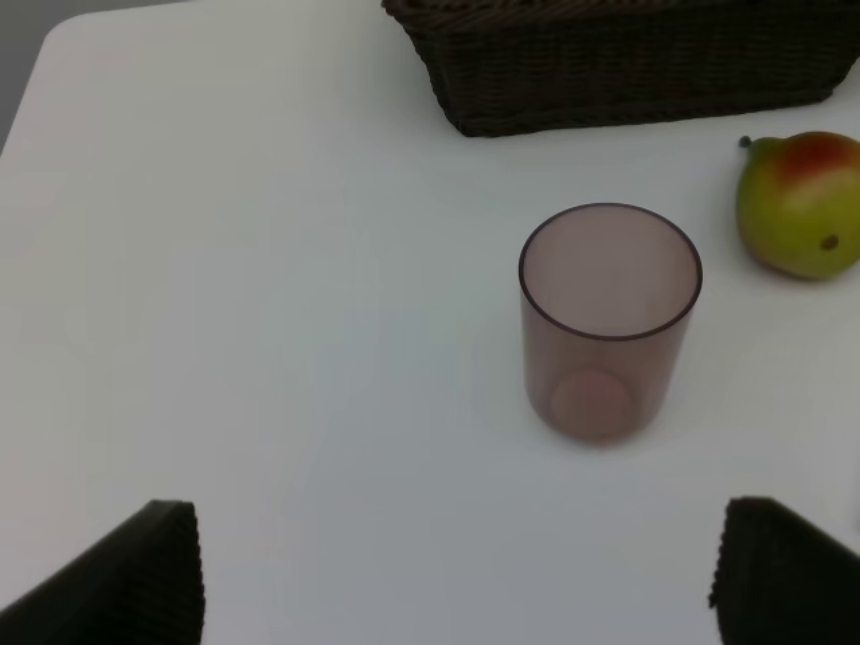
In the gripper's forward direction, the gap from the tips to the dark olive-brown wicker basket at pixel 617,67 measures 32.6 centimetres.
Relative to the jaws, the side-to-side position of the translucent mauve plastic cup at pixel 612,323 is 7.1 centimetres right.
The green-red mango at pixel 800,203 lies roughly 29.1 centimetres from the fingertips.
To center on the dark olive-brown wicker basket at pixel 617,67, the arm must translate right.
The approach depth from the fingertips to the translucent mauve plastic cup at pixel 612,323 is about 21.1 centimetres.
